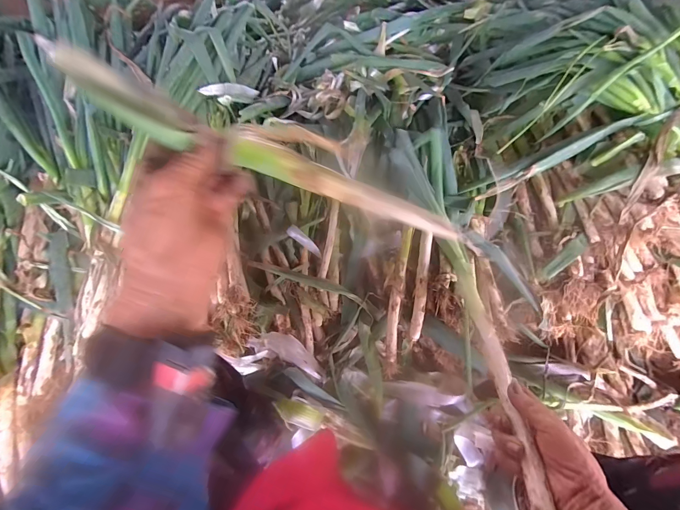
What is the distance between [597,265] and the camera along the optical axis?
0.752 m

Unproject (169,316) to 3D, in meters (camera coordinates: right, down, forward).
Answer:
(-0.107, 0.038, 0.201)

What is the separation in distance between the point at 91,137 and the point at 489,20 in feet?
3.639

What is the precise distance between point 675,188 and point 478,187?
1.275 feet

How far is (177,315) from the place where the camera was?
20.7 cm

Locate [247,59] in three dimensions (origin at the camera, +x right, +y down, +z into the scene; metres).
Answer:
(-0.292, -0.616, 1.015)

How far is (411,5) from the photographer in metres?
1.242

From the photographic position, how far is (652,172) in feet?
2.197

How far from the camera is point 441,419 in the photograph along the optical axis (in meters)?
0.716

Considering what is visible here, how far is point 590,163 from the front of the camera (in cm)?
75.0

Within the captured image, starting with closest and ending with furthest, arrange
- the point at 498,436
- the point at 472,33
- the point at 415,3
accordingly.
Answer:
the point at 498,436, the point at 472,33, the point at 415,3

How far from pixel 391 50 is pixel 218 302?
3.131 feet

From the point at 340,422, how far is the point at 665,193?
2.726 ft

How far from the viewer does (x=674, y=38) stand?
26.26 inches

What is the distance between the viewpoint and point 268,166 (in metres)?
0.230

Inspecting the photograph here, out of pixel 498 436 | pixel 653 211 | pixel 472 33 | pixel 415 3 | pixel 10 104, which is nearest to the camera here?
pixel 498 436

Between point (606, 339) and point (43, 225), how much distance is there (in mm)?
1350

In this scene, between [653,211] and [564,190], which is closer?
[653,211]

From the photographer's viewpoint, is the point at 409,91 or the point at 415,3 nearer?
the point at 409,91

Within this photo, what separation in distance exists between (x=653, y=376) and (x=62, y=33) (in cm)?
159.3

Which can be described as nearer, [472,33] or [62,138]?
[62,138]

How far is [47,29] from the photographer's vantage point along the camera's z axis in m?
0.746

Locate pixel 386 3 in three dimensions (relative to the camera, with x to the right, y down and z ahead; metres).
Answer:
(0.183, -0.992, 1.267)
